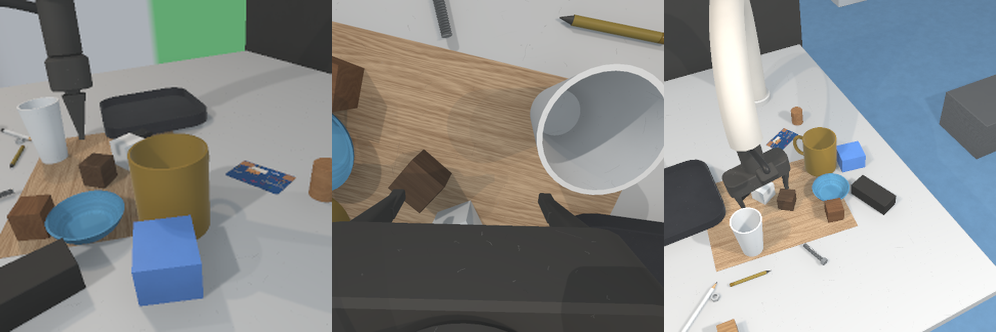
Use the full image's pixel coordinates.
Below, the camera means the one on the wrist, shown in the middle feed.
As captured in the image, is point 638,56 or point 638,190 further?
point 638,190

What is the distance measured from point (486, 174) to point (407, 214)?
0.11m

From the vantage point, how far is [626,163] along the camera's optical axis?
148mm

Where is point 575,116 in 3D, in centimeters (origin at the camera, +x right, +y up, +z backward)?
(7.2, 4.6, -22.5)

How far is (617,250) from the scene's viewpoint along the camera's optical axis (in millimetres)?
93

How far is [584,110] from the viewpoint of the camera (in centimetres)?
21.5

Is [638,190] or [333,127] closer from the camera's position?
[333,127]

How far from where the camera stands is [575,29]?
20.6 cm

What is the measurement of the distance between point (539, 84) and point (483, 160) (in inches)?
3.56

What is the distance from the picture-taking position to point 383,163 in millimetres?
243

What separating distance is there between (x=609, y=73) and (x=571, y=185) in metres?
0.06

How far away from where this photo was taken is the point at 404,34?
8.05 inches

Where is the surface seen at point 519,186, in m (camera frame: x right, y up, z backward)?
(0.023, -0.022, -0.253)

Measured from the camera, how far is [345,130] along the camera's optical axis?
20.5 cm

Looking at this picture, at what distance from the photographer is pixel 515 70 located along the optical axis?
0.21 metres

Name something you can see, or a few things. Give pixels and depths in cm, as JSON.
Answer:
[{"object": "cup", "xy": [603, 128], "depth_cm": 18.5}, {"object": "cube", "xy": [422, 180], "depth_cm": 20.9}, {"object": "pen", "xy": [618, 29], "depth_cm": 20.0}]

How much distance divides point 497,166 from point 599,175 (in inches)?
4.46
